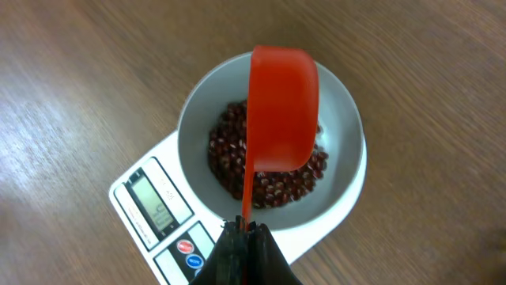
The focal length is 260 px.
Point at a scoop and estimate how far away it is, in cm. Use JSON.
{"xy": [281, 115], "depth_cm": 10.3}
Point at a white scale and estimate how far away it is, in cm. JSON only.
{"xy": [172, 226], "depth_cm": 22.6}
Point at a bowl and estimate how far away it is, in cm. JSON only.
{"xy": [220, 89], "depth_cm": 19.3}
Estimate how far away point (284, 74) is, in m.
0.104
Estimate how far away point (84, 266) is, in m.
0.246
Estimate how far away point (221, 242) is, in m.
0.076
